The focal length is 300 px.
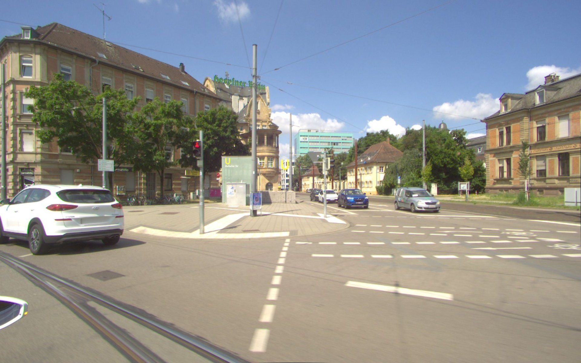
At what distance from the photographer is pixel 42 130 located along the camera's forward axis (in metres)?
24.3

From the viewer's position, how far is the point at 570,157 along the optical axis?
3338 centimetres

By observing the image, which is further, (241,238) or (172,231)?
(172,231)

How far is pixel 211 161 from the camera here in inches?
1447

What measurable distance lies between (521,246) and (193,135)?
33.7 metres

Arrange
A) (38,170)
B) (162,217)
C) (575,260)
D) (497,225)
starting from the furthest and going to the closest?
(38,170) > (162,217) > (497,225) > (575,260)

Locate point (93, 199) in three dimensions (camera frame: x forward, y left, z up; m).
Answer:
(8.06, 5.35, -0.33)

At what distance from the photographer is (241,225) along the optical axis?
12471 mm

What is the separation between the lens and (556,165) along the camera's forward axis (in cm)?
3431

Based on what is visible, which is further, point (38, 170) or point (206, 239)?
point (38, 170)

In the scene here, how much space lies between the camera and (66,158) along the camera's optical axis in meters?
31.2

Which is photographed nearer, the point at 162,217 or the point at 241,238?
the point at 241,238

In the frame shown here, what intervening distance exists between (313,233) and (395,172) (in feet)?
170

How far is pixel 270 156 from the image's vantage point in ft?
184

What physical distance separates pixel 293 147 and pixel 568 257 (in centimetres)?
4199

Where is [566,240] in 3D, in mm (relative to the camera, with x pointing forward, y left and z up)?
(8504, -7902, -1456)

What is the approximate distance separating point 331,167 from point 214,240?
8551 millimetres

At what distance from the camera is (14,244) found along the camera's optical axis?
8.40m

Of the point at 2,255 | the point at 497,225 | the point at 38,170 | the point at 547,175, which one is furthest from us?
the point at 547,175

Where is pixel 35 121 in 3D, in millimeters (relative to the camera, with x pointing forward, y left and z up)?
(29524, 25373, 6238)

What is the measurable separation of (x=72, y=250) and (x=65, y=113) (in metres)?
22.2

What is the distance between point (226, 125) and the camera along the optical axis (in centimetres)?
3532

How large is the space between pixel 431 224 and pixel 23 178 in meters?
36.7
